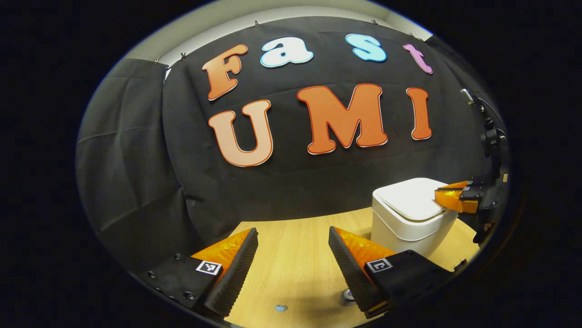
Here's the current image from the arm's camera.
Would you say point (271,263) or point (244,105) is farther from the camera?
Looks like point (244,105).
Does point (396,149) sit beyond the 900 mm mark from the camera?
No
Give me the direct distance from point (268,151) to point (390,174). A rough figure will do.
My estimate is 568 mm.
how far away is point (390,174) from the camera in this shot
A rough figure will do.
Depth: 563 mm.
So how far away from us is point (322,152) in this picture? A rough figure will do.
Estimated at 573 mm.
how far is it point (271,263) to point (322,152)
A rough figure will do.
517 mm
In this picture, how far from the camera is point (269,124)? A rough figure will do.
Approximately 572 mm.
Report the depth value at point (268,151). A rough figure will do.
It's about 602 mm away.
